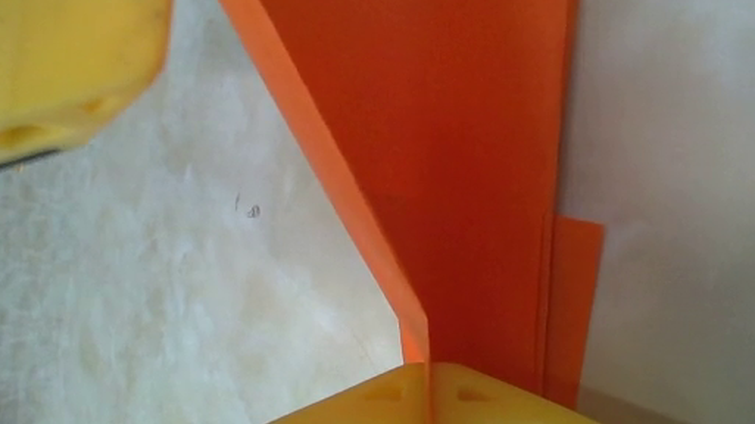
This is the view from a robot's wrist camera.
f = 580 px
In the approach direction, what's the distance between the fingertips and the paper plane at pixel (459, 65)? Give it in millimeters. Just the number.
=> 25
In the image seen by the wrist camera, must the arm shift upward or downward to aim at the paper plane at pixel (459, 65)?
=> up
